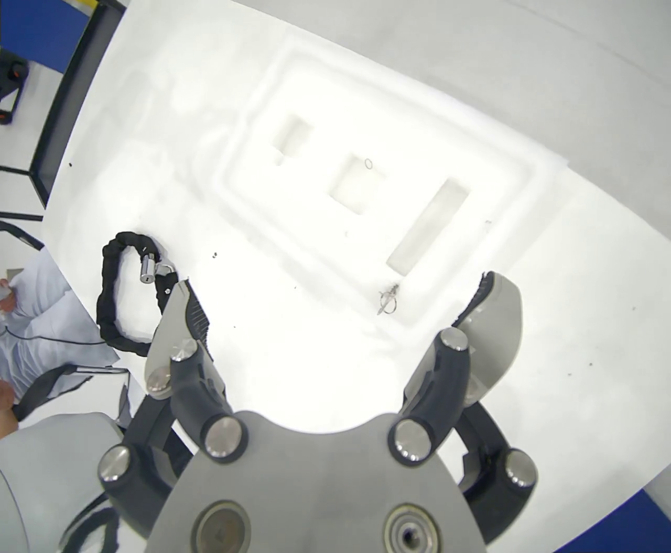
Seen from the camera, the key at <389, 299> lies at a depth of 9.4 in.
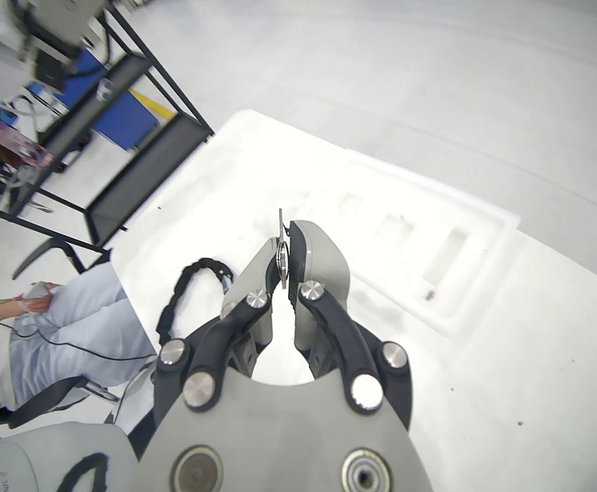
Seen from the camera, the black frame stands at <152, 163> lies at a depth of 42.0 in.
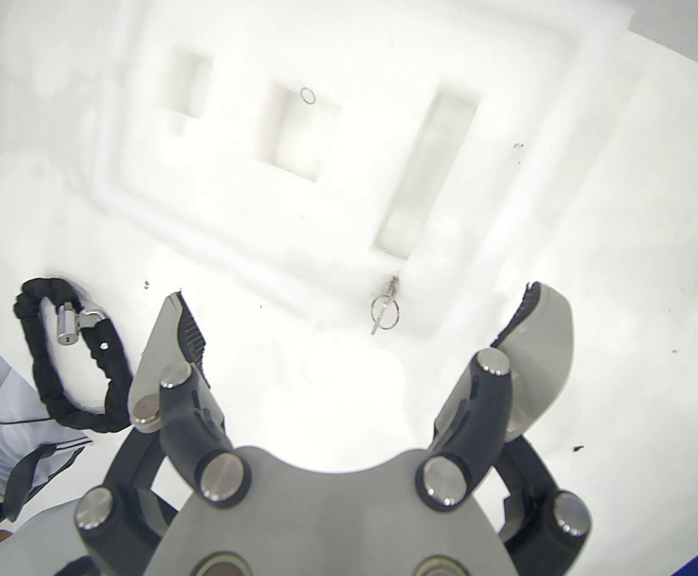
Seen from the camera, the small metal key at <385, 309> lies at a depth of 7.9 in.
